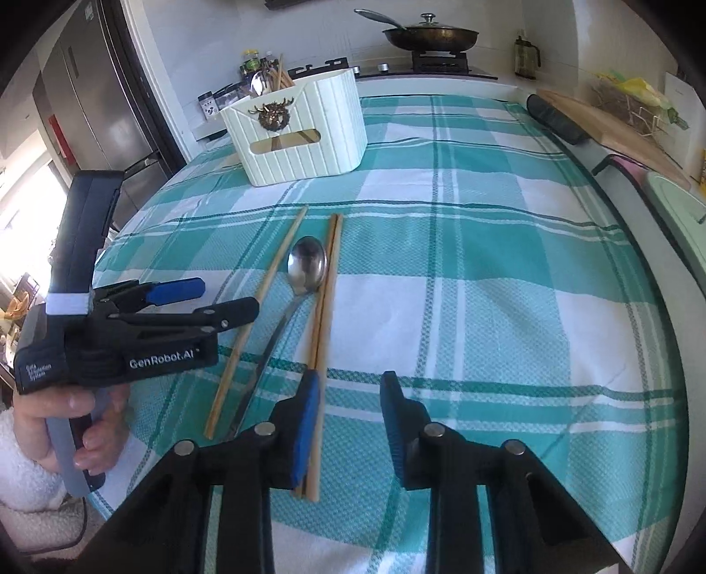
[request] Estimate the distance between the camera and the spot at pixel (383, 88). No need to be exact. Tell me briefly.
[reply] The spot at pixel (383, 88) sits about 525 millimetres away.
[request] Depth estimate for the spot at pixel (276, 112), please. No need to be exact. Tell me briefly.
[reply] 242 millimetres.
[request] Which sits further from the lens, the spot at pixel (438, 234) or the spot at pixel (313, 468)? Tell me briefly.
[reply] The spot at pixel (438, 234) is more distant.
